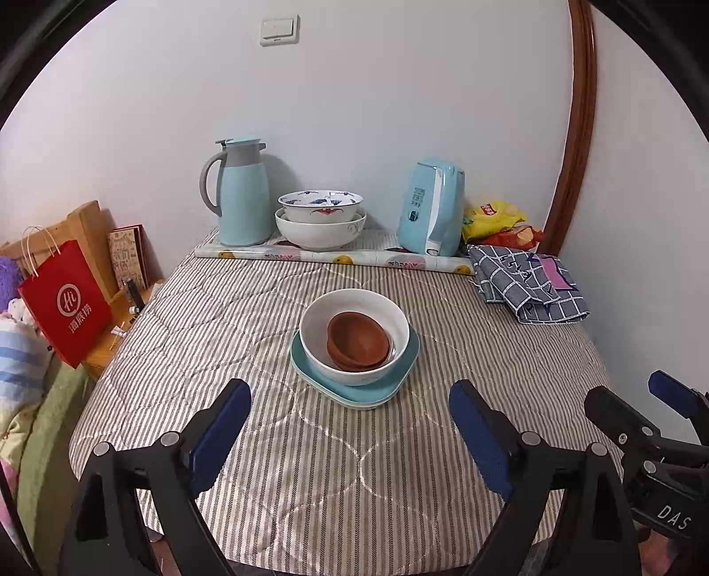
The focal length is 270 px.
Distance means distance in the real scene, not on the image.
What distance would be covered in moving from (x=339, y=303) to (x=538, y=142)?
71.7cm

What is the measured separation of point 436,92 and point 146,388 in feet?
2.640

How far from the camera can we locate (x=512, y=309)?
0.428 metres

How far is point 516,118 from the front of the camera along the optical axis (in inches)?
18.88

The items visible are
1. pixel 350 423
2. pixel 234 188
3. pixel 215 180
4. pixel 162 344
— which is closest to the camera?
pixel 350 423

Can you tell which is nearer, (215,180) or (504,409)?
(504,409)

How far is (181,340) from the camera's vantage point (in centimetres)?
36.2

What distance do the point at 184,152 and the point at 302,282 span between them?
50.9 centimetres

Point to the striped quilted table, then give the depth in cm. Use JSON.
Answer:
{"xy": [284, 461], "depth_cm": 25.0}

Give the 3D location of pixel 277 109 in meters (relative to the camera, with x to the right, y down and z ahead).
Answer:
(-0.171, -0.465, 0.497)

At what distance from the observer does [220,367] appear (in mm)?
335

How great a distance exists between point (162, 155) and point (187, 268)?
1.226 feet

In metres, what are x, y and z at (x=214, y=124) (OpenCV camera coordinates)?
(-0.338, -0.456, 0.501)

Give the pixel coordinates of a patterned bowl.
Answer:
(320, 205)

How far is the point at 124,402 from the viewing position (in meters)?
0.262

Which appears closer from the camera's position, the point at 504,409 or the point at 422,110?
the point at 504,409

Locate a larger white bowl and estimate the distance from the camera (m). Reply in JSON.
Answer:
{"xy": [320, 232], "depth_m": 0.498}

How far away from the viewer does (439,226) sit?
1.570 feet

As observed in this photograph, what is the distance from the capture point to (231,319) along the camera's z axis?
0.408 m

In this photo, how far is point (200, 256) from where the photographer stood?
534 mm
